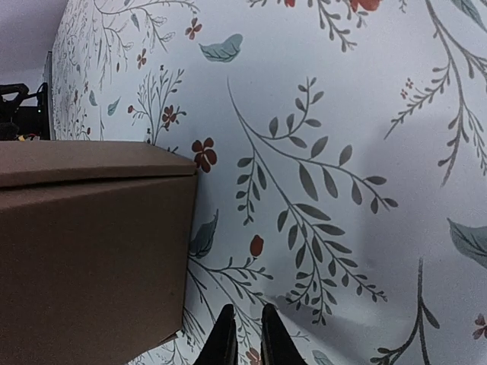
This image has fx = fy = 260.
If the gripper's lateral error is its position minus the lid's, with leftward positive in the camera view, is that error negative or positive?
1: negative
2: positive
1
If this photo were cropped to just its left half, would most of the lid survive the crop?
1: no
2: yes
2
